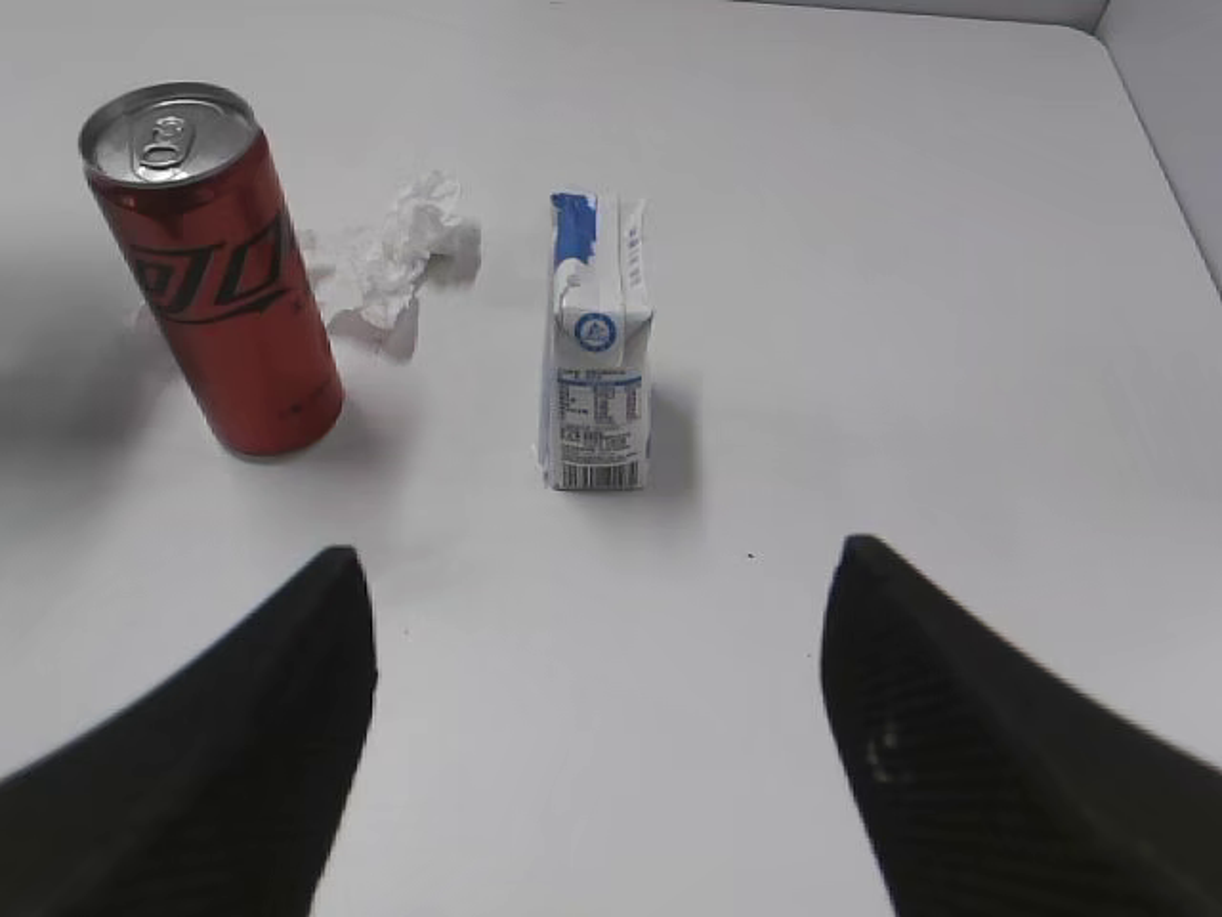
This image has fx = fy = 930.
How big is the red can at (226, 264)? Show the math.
True size ≈ 14.5 cm
Endpoints: (143, 88), (310, 443)
Apparent size = √((310 - 143)² + (443 - 88)²) = 392 px
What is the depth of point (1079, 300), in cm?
47.0
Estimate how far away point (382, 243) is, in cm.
44.7
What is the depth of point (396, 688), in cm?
33.0
